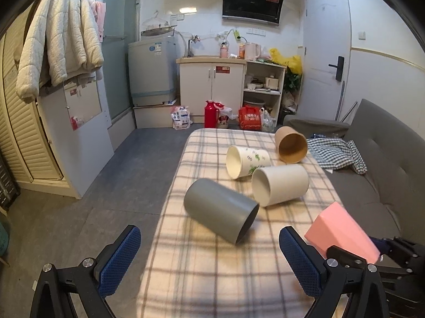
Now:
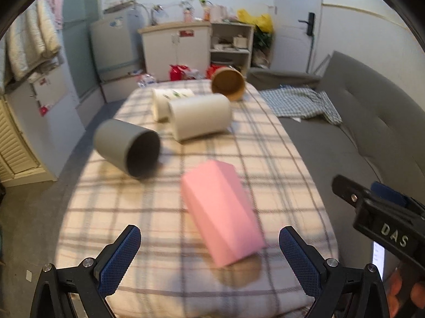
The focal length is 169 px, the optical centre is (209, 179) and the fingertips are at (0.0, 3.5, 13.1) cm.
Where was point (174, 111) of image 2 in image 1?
[270, 182]
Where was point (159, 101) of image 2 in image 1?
[243, 162]
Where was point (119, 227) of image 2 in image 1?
[225, 292]
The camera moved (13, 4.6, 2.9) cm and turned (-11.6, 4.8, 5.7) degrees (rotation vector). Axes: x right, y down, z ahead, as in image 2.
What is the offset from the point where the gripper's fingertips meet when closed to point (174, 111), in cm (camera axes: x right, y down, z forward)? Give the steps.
In image 1: (270, 182)
Lens distortion: too large to triangulate
Depth ≈ 23.8 cm
Right of the camera ≈ -5.4 cm
Down from the camera ≈ -10.4 cm
From the fingertips = (right, down, depth) − fingertips = (-5.4, -10.4, 23.8) − (0.0, 3.5, 13.1) = (-5.4, -13.9, 10.7) cm
Would closing now pinch that exact spot? no
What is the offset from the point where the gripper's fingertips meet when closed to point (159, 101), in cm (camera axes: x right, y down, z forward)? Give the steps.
In image 1: (243, 162)
Lens distortion: too large to triangulate
Depth ≈ 28.8 cm
Right of the camera ≈ -9.6 cm
Down from the camera ≈ -15.0 cm
From the fingertips = (right, down, depth) − fingertips = (-9.6, -15.0, 28.8) − (0.0, 3.5, 13.1) = (-9.6, -18.5, 15.7) cm
Would closing now pinch that exact spot? no
